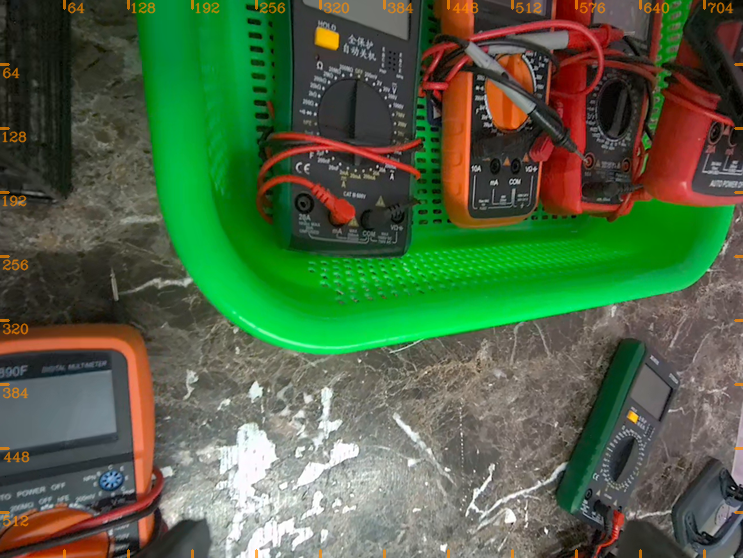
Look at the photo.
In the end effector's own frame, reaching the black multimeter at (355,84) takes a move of 1 inch to the left, 3 inches up and 8 inches forward.
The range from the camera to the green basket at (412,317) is 8 inches.
